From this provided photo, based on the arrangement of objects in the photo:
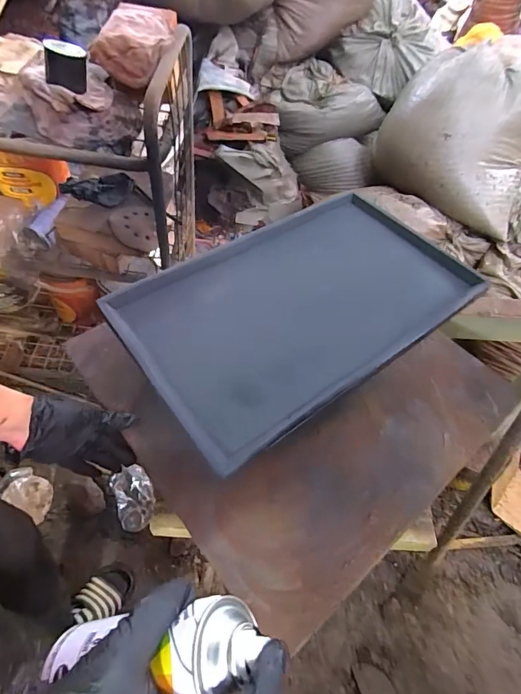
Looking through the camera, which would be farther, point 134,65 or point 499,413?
point 134,65

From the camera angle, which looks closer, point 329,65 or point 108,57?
point 108,57

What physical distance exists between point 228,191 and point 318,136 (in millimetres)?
587

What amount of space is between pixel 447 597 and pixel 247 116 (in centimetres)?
207.1

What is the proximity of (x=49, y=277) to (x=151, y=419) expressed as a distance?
25.84 inches

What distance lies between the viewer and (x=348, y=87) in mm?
2076

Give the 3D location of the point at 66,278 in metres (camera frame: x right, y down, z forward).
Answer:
(-0.501, -0.178, 1.018)

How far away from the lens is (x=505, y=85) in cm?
172.1

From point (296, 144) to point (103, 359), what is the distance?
1.931 metres

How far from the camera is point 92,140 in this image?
0.667 metres

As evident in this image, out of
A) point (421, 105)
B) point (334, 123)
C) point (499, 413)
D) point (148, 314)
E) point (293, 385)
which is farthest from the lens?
point (334, 123)

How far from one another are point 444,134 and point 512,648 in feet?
5.974

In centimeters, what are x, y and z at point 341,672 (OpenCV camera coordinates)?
(21.8, 87.9, 106.2)

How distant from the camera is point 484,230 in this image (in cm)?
176.7

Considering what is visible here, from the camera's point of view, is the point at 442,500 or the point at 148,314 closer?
the point at 148,314

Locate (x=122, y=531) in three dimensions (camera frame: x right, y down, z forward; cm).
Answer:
(-41.8, 55.9, 118.8)

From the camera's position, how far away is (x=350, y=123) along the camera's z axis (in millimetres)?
2105

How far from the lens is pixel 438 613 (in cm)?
110.5

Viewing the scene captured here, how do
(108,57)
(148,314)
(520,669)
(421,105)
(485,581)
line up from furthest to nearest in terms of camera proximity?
1. (421,105)
2. (485,581)
3. (520,669)
4. (108,57)
5. (148,314)

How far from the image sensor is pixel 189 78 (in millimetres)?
806

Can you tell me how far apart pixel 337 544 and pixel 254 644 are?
25.9 cm

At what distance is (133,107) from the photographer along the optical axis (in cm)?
71.5

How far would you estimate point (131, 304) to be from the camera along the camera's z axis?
1.421 feet
